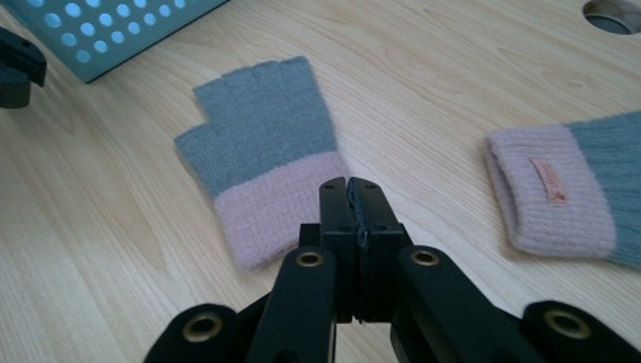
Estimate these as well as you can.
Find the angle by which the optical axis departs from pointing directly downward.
Approx. 29°
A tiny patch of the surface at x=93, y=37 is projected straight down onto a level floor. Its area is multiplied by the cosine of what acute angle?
Approx. 89°
